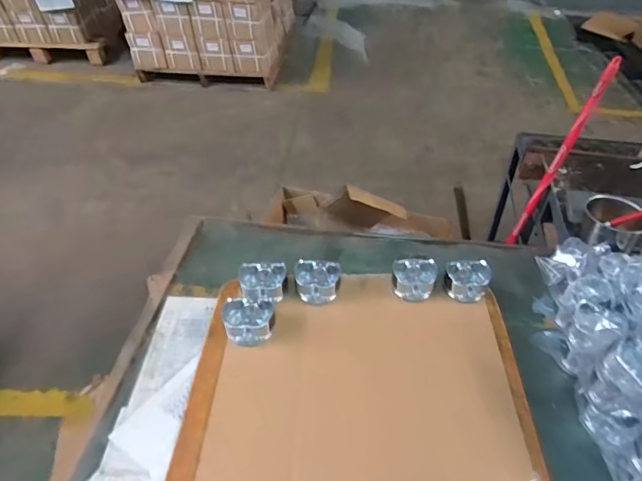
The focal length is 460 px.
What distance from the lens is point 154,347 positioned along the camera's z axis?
2.568ft

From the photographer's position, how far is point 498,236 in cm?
163.7

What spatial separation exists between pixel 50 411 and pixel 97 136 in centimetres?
138.0

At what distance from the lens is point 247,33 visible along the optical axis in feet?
8.897

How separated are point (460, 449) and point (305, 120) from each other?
2300mm

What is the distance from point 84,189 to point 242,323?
1.688m

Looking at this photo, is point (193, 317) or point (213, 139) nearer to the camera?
point (193, 317)

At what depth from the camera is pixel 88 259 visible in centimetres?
194.2

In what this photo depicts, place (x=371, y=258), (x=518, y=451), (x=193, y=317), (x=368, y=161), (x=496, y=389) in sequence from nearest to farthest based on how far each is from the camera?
1. (x=518, y=451)
2. (x=496, y=389)
3. (x=193, y=317)
4. (x=371, y=258)
5. (x=368, y=161)

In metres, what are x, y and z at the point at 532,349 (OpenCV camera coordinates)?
(0.364, 0.188, 0.746)

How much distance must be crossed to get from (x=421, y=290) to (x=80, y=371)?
136.1 centimetres

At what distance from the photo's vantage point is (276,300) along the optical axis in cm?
84.1

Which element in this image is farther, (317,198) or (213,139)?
(213,139)

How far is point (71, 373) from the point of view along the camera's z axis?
167.5 cm

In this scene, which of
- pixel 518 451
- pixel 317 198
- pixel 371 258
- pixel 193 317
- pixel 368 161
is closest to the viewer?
pixel 518 451

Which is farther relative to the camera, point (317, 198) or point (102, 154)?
point (102, 154)

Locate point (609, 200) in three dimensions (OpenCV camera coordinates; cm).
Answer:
(60.1, -8.2, 88.7)

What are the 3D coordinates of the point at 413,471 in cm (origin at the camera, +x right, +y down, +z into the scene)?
(13.0, 31.8, 61.7)

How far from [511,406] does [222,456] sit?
418mm

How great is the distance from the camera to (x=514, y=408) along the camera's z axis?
657 mm

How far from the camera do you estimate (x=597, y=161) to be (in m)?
1.144

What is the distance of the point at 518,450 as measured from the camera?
0.607 metres

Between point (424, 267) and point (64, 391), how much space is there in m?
1.332
